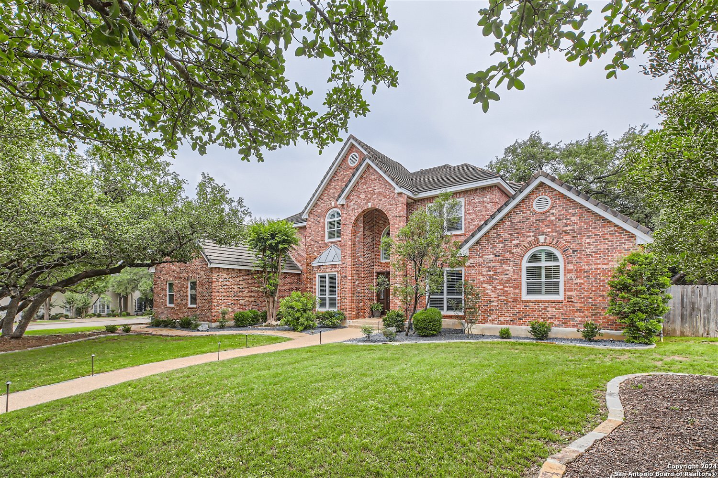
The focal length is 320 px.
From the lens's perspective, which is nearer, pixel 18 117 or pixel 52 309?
pixel 18 117

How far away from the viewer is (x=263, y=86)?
3.50m

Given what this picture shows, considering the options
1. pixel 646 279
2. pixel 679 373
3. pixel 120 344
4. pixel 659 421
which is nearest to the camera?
pixel 659 421

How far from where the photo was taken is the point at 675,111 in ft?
17.5

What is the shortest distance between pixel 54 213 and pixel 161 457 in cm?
991

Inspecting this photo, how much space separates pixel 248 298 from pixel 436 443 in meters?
16.3

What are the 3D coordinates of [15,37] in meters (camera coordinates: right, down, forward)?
(-3.61, -2.12, 3.37)

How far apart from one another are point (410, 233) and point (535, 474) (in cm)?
991

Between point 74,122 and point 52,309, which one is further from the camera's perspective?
point 52,309

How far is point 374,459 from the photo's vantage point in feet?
11.9

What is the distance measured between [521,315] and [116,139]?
42.2 ft

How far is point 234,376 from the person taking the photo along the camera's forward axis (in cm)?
718

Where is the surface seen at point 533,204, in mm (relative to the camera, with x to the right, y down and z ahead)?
(6568, -1288, 12062)

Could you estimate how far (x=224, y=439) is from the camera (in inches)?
167

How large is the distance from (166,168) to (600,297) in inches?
710

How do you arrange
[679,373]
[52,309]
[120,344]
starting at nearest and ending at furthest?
[679,373] < [120,344] < [52,309]

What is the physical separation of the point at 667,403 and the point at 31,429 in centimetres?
957

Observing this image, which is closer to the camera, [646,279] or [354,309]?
[646,279]

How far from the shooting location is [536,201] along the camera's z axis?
1200 centimetres

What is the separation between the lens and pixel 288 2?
309 centimetres

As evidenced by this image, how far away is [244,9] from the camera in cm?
278

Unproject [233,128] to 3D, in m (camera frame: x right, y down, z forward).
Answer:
(-1.58, -1.40, 4.05)

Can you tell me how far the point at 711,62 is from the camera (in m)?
5.92
